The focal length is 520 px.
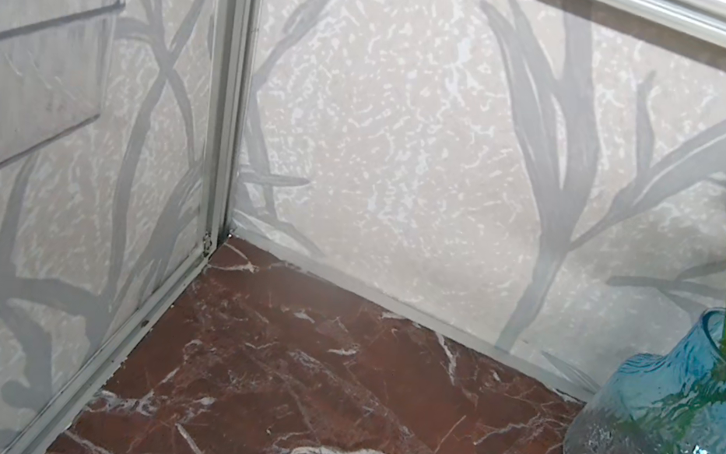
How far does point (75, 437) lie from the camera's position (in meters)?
0.427

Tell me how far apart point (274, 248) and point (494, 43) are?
34.5 cm

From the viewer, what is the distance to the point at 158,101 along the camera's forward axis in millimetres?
480

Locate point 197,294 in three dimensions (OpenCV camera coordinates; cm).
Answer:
(-18.2, 6.8, 56.6)

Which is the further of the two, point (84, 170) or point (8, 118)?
point (84, 170)

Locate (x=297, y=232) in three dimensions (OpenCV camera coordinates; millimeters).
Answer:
(-85, 6, 667)

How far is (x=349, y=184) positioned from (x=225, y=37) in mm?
203

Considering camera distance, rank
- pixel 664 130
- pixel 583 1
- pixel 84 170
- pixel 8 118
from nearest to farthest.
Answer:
pixel 8 118 → pixel 84 170 → pixel 583 1 → pixel 664 130

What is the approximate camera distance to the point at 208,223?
25.78 inches

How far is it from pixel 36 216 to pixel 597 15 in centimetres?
48.1

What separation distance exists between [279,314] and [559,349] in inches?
13.09

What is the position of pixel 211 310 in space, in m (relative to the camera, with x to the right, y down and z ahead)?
(-0.164, 0.083, 0.559)

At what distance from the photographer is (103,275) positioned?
50.0 cm

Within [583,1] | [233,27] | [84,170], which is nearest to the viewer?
[84,170]

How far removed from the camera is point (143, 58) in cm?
43.5

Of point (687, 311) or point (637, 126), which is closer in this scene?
point (637, 126)

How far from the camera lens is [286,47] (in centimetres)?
54.5

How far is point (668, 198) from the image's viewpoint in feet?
1.678

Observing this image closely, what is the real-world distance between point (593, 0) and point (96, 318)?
0.540 meters

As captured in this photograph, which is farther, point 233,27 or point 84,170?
point 233,27

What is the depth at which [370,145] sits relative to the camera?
0.575m

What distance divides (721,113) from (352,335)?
1.320 feet

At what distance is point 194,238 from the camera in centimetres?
66.1
